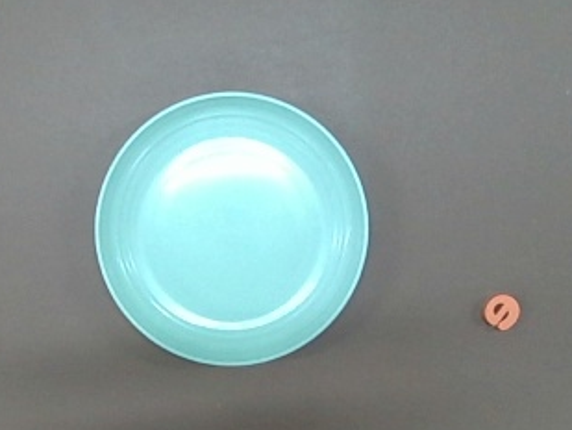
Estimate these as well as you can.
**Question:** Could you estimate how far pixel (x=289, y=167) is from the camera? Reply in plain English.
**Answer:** Its depth is about 54 centimeters.

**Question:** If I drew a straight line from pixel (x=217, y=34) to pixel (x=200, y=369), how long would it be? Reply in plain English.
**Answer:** It's about 25 centimeters.

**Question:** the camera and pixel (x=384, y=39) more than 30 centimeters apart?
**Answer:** Yes.

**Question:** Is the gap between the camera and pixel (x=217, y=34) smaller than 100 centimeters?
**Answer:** Yes.

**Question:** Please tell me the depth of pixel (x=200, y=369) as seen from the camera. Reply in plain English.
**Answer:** The depth is 54 centimeters.

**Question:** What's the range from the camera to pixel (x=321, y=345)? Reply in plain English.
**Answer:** That's 55 centimeters.

